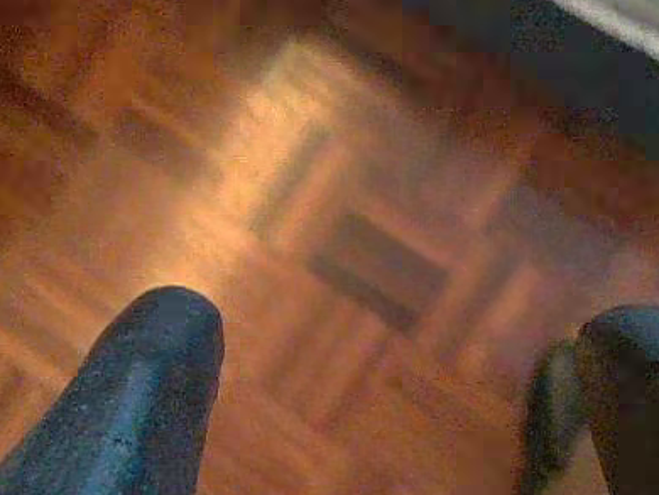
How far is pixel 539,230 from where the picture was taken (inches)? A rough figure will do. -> 26in
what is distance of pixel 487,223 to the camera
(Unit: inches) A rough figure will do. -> 26in
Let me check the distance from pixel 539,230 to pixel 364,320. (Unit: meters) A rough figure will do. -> 0.19m
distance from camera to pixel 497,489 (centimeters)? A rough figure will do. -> 63cm
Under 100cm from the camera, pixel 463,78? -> Yes
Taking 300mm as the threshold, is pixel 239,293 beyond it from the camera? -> Yes
